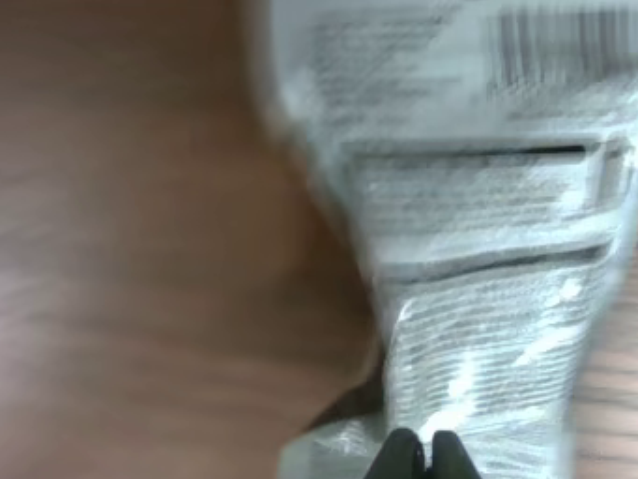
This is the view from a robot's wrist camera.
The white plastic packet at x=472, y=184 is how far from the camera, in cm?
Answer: About 12.3 cm.
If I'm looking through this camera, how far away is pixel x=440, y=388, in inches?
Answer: About 5.6 in.
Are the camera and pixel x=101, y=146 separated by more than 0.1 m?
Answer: Yep.
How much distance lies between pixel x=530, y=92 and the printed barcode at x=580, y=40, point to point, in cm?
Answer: About 1.3 cm.
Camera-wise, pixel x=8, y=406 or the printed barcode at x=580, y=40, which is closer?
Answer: The printed barcode at x=580, y=40.
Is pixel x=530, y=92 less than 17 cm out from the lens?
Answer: Yep.
